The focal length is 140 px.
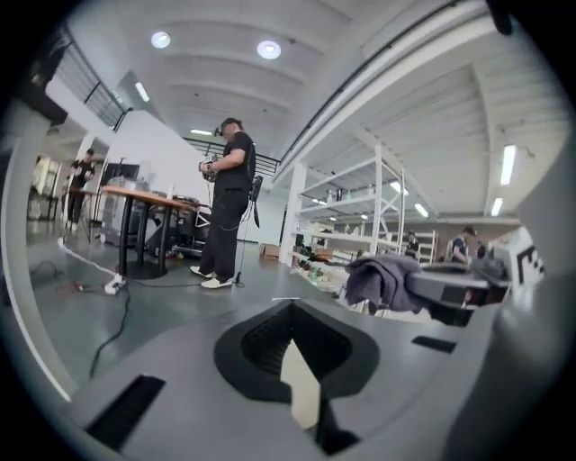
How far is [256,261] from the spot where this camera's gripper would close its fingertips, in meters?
2.66

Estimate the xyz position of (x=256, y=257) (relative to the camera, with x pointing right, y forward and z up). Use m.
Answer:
(-0.719, 2.942, -0.576)

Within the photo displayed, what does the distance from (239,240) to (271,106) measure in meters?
5.81

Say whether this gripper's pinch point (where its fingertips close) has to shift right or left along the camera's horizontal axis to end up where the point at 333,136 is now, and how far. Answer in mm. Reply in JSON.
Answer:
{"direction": "right", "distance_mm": 725}

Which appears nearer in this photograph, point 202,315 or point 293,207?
point 202,315

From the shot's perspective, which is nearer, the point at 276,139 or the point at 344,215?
the point at 344,215

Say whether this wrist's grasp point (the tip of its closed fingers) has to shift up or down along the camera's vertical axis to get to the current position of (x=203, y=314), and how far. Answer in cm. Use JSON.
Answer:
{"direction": "down", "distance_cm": 51.0}

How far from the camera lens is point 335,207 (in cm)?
186.2

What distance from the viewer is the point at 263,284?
1554 mm

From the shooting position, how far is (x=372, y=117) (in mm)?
1527

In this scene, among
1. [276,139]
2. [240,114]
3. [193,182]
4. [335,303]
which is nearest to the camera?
[335,303]

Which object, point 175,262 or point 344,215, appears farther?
point 344,215

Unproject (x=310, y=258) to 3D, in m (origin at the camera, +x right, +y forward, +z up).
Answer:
(0.313, 2.006, -0.404)

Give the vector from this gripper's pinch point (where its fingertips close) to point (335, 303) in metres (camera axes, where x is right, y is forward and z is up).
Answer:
(0.472, 1.170, -0.697)

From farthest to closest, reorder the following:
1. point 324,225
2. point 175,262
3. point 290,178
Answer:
point 290,178, point 324,225, point 175,262

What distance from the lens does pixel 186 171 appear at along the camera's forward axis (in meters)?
2.79

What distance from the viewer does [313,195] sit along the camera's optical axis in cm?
282.2

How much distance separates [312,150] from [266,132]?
5.10 m

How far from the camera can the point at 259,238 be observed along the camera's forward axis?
6055 millimetres

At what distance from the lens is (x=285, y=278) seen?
1899 mm

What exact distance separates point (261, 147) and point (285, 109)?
3.05 metres

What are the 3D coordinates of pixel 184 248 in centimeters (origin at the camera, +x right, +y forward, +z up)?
(-146.2, 162.1, -22.3)

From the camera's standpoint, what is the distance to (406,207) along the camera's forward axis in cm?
428.9

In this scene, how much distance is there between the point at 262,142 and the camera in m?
6.68

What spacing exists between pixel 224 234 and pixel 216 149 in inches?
199.51

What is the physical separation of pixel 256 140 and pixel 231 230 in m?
7.40

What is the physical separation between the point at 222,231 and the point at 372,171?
1.79 m
